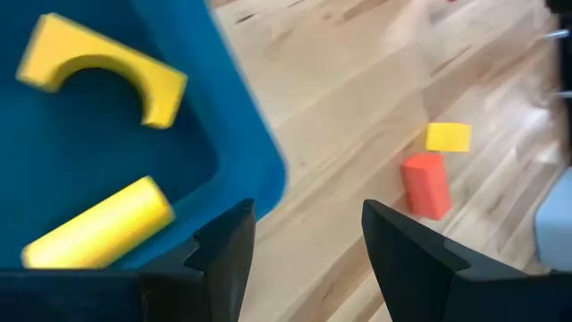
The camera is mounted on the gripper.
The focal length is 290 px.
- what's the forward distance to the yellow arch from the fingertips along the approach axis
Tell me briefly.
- 1.8 inches more.
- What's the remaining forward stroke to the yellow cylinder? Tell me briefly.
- About 1.0 inches along the axis.
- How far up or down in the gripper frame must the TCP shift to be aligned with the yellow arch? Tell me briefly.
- Just 2.3 inches up.
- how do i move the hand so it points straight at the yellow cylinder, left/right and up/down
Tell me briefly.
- Move 4.0 inches to the left and 0.8 inches down.
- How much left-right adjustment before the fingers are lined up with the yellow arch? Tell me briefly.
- About 3.7 inches to the left, I think.
